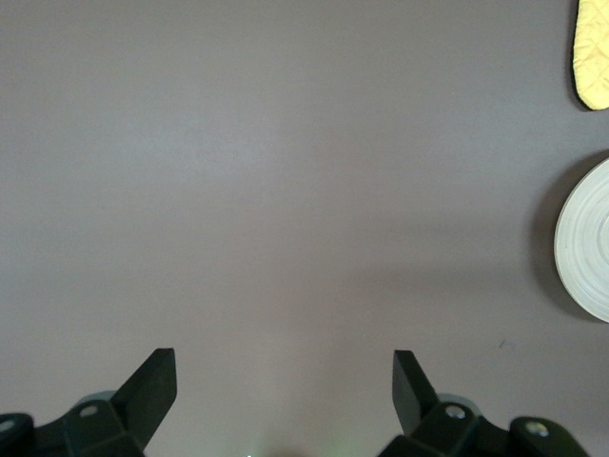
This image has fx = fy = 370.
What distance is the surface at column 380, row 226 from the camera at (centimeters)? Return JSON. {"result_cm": 63.5}
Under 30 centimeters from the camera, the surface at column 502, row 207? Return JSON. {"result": false}
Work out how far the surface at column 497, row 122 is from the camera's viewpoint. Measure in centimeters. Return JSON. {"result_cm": 60.2}
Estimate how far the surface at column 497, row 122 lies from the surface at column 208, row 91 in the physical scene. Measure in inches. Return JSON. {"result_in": 18.9}
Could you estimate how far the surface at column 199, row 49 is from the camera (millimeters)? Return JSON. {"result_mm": 606}
